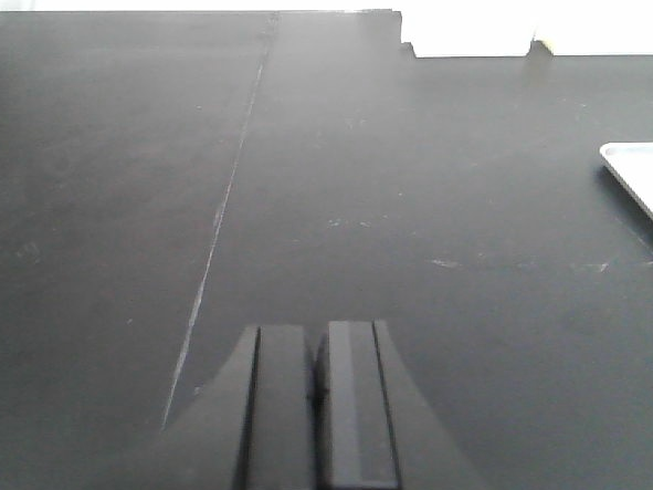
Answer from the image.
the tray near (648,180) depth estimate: 410 mm
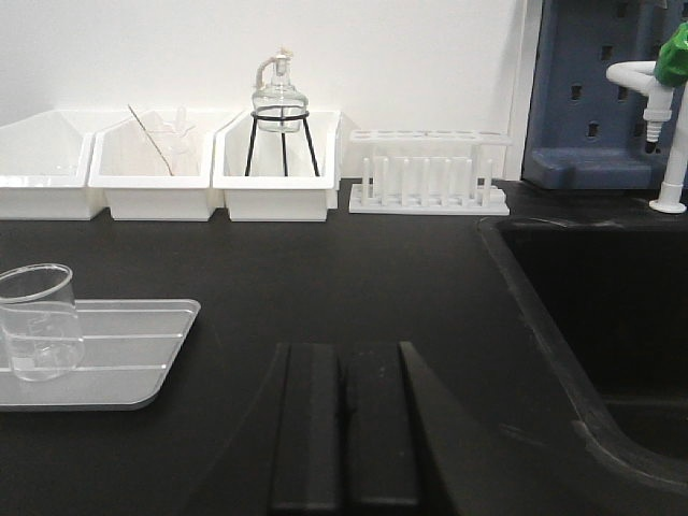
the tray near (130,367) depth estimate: 412 mm
